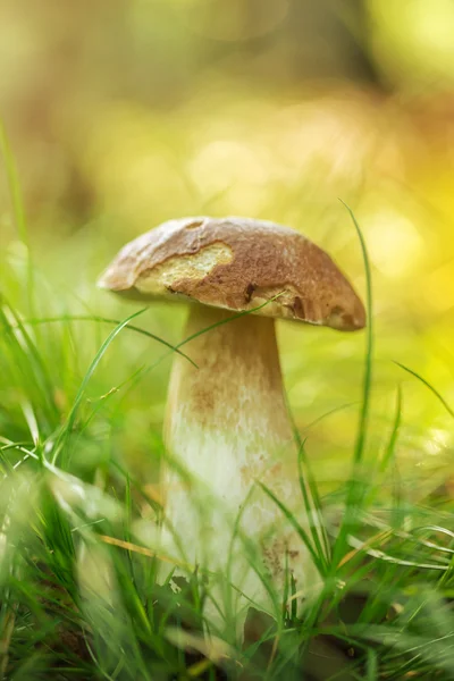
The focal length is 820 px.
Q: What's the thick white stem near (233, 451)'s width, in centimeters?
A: Maybe 4.4 cm.
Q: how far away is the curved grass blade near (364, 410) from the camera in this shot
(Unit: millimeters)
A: Roughly 237 mm from the viewpoint.
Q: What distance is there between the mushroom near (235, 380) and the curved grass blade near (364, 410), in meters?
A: It's about 0.069 m.
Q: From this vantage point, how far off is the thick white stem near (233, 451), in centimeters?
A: 28.8 cm.
